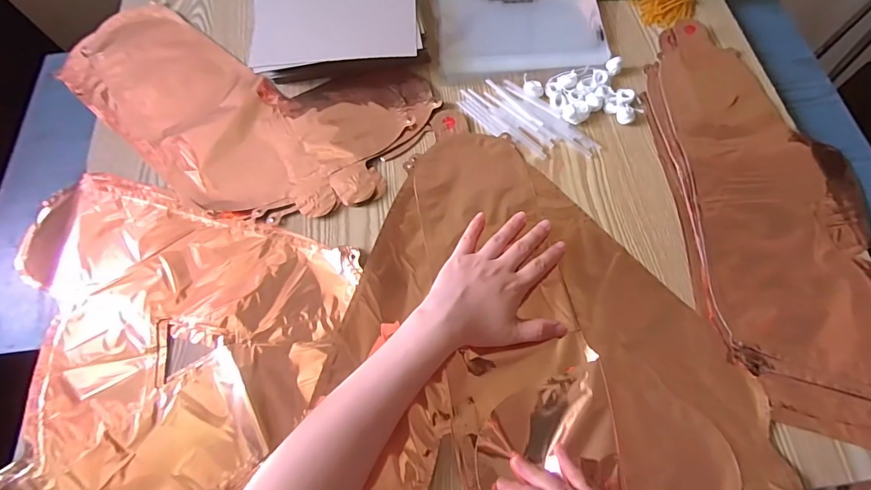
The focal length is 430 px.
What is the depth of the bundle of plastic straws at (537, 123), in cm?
48.6
